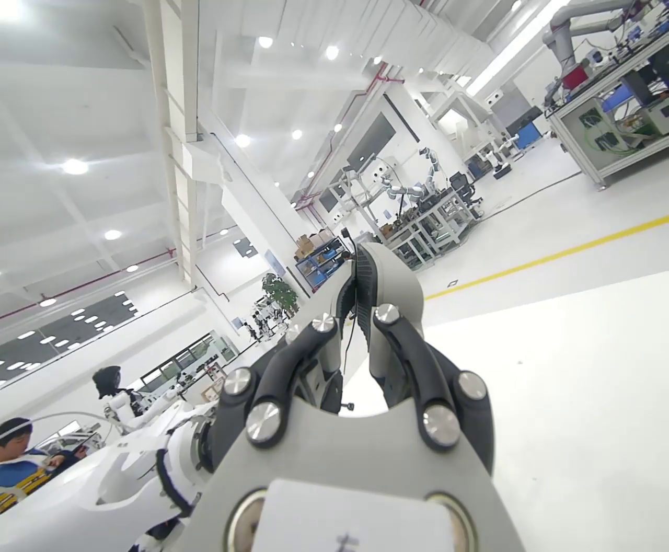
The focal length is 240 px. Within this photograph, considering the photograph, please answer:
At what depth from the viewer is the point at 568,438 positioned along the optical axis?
10.87 inches

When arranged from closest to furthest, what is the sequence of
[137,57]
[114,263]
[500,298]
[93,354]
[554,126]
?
[500,298]
[554,126]
[137,57]
[93,354]
[114,263]

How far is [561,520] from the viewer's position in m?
0.22

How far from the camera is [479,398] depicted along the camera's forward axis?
6.6 cm

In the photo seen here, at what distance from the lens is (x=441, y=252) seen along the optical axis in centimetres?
398.5

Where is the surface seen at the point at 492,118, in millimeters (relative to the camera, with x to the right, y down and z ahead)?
(3475, -3523, 5856)

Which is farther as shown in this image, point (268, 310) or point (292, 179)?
point (292, 179)

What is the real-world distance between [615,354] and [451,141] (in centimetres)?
706.3

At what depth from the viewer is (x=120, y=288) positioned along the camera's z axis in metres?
5.98

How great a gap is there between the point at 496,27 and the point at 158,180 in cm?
829.8

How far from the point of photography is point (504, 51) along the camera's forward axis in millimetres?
5318

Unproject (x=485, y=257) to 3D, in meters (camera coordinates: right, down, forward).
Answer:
(1.545, -0.011, 2.729)

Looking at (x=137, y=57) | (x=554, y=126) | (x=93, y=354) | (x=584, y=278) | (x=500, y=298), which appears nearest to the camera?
(x=584, y=278)

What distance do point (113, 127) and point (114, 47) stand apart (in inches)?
45.57

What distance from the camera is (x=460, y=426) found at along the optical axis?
0.205ft

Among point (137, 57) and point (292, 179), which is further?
point (292, 179)

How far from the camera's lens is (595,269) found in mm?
1483

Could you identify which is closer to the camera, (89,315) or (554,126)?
(554,126)

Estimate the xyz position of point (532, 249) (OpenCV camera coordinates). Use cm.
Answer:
(170.5, -8.9, 222.8)

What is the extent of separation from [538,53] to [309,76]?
15.775 ft

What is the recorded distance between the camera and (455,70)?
5.85 metres

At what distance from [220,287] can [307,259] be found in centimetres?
341.4

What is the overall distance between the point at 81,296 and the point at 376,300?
27.748 ft
